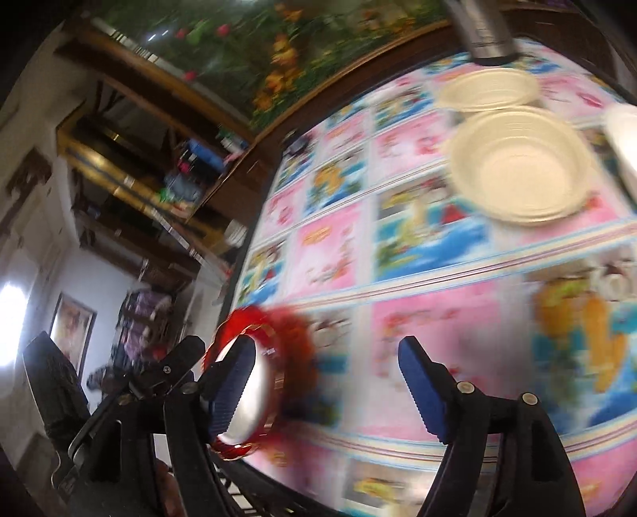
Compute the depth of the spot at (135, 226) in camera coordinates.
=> 329.0 centimetres
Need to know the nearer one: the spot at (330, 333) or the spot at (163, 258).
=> the spot at (330, 333)
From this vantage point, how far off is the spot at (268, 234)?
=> 47.7 centimetres
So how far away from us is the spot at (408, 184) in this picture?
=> 27.6 centimetres
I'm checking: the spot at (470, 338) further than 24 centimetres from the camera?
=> no
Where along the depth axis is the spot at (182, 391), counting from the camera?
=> 6.8 centimetres
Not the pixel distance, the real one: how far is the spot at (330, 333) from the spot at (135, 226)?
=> 459.5 centimetres
